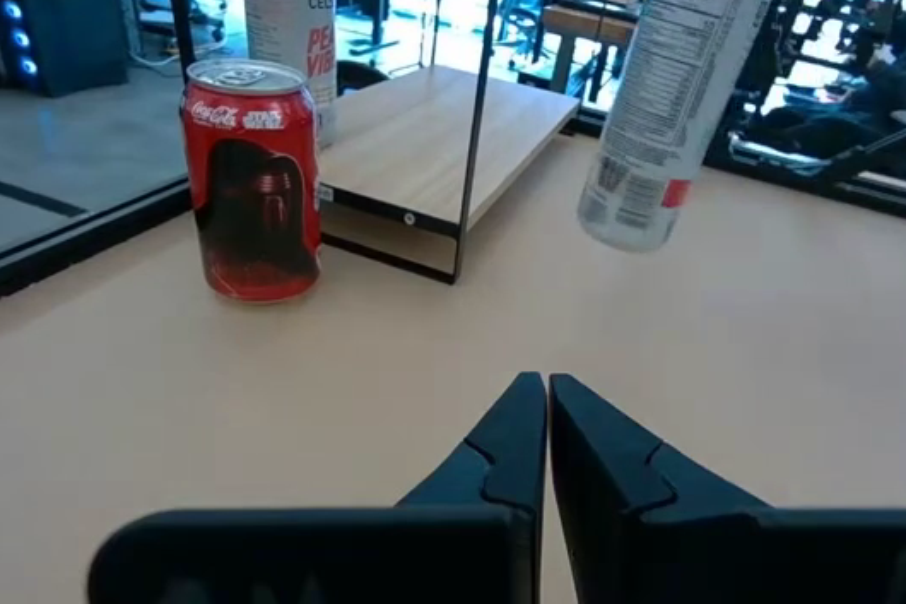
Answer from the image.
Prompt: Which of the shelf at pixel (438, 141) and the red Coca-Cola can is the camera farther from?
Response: The shelf.

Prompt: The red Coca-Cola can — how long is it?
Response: Approximately 0.127 m.

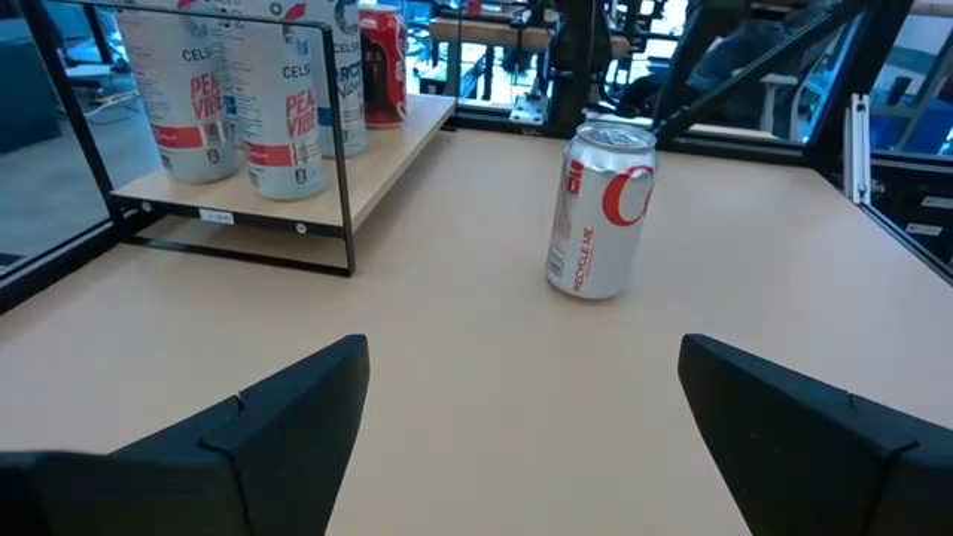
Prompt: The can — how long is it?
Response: Approximately 0.138 m.

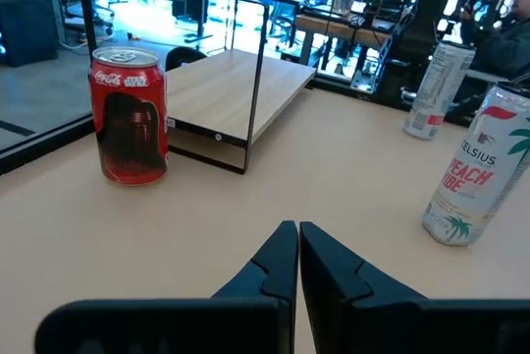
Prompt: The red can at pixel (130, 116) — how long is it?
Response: Approximately 0.128 m.

